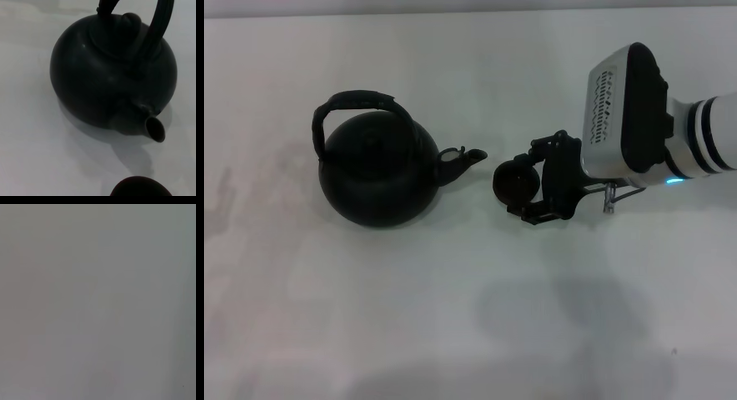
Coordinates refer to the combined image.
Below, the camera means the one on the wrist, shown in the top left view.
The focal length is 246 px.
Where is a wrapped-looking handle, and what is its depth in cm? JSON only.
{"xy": [159, 18], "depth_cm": 17.2}
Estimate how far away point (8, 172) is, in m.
0.214
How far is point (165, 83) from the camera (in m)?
0.212
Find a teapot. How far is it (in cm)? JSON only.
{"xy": [108, 77], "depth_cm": 20.0}
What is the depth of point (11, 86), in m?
0.275
